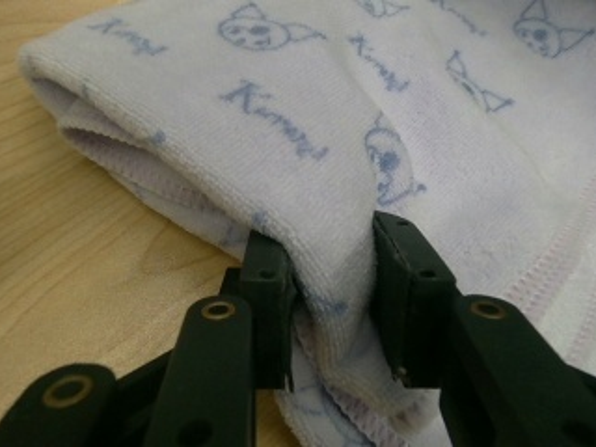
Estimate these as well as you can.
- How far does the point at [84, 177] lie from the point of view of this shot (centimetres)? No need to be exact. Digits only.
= 12
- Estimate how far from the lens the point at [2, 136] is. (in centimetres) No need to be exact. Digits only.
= 12
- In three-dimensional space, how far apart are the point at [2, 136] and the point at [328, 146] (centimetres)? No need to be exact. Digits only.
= 10
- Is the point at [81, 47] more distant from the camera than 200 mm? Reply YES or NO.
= NO
